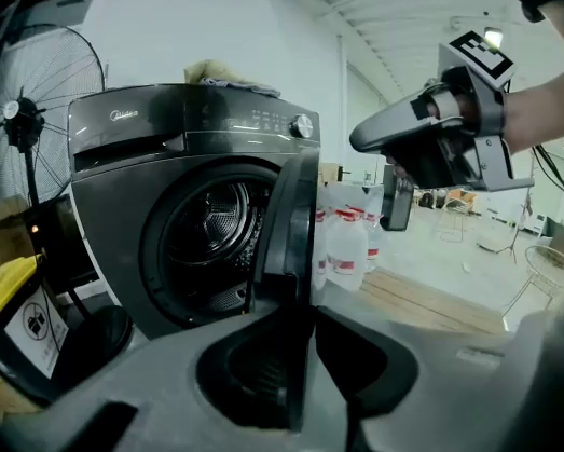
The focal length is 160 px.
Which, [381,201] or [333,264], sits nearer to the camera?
[333,264]

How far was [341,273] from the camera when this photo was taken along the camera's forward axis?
91.0cm

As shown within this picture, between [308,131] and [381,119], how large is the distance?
31.5 centimetres

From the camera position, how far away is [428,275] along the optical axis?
1.270 meters

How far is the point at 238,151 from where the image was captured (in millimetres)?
303

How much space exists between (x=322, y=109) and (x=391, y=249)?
6.040 feet

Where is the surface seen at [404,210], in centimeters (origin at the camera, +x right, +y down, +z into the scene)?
(193.6, -25.1, 216.0)

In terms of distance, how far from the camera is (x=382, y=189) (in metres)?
1.503

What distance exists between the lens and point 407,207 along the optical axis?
7.017 ft

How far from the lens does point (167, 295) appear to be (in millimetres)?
296

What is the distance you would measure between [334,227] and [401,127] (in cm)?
82.9

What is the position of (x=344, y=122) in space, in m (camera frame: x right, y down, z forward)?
(0.711, -1.225, 1.639)

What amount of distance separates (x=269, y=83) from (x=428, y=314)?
194.5cm

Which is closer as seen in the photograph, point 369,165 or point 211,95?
point 211,95

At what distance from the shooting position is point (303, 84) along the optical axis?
1.170m

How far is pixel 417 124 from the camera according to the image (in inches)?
4.05

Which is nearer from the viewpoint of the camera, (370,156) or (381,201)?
(381,201)
